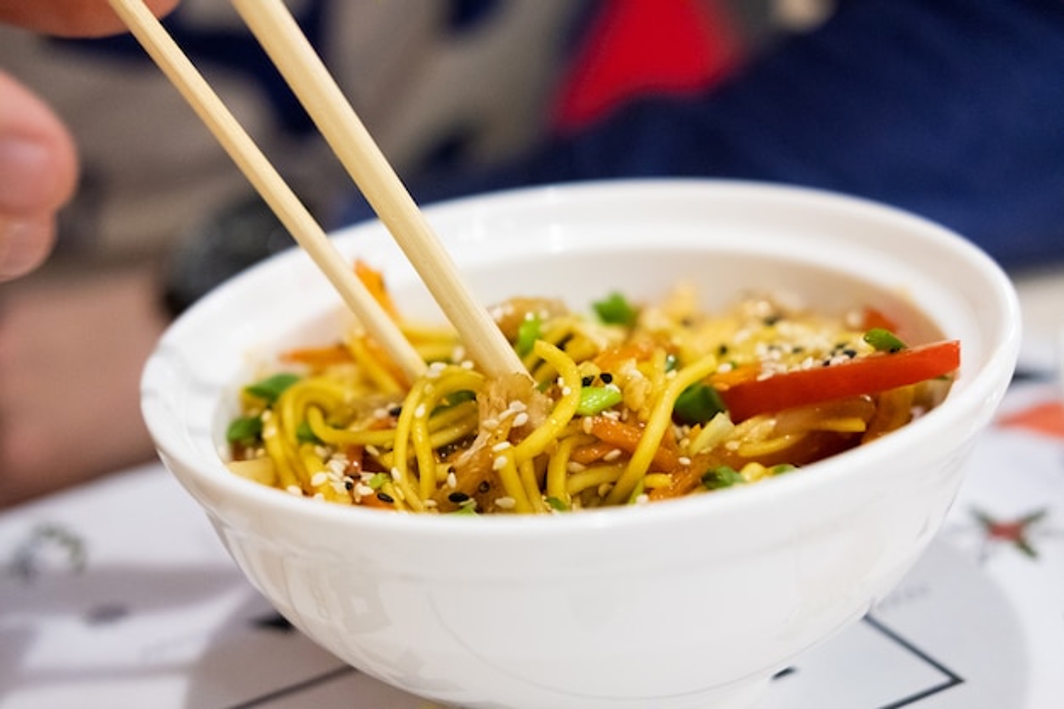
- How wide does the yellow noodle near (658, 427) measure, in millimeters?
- About 3 millimeters across.
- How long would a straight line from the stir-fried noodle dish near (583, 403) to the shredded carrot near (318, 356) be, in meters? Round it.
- I'd say 0.08 meters.
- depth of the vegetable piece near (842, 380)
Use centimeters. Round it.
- 30 centimeters, roughly.
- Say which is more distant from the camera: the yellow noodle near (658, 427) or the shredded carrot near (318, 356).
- My answer is the shredded carrot.
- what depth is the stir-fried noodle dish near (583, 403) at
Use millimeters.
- 297 millimeters or so.
